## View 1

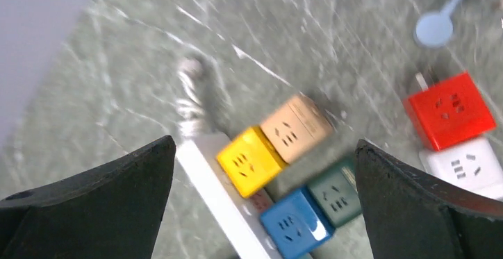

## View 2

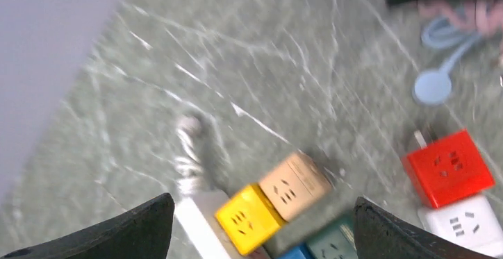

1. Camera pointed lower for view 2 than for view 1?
No.
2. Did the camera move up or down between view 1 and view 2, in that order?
Up.
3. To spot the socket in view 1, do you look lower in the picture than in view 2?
No.
